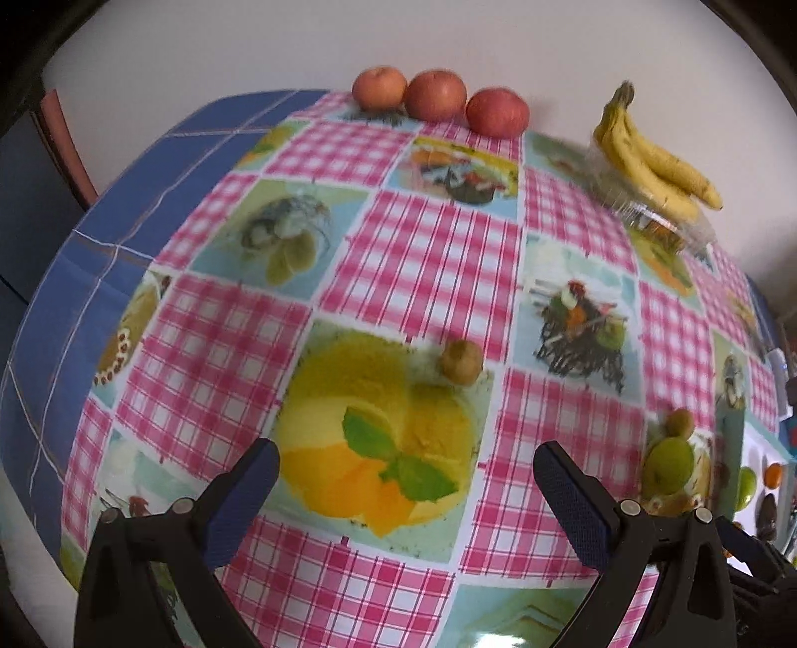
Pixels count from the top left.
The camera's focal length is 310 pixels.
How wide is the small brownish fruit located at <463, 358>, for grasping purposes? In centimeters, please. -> ~2.2 centimetres
